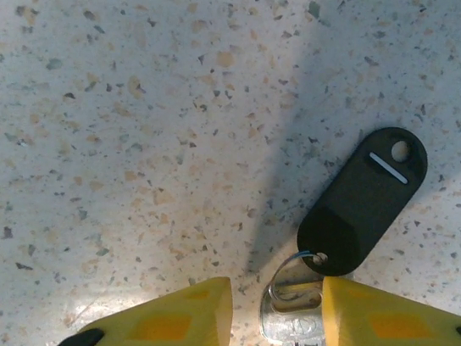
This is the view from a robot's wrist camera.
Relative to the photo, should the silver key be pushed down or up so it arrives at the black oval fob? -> up
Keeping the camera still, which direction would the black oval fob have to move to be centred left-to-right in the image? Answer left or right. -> left
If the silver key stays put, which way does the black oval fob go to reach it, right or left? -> left
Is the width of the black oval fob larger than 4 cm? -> no
